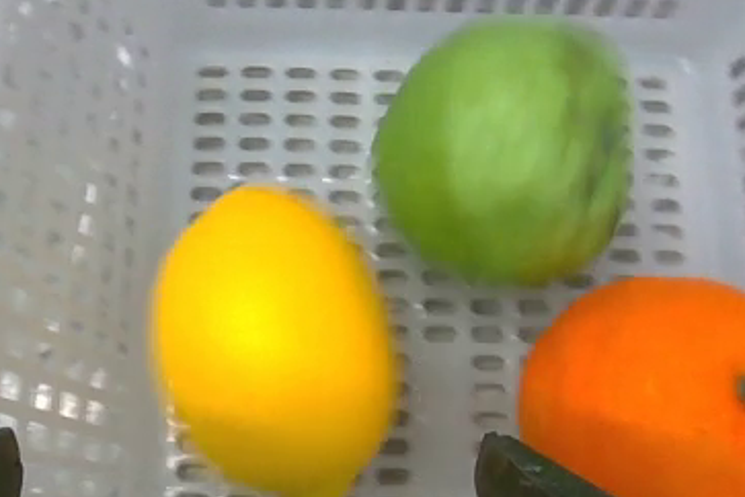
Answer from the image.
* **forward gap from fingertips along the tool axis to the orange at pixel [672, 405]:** 1.5in.
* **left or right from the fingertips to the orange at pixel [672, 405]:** Right.
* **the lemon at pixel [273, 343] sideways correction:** Right: 0.2in.
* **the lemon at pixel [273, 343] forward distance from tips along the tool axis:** 1.5in.
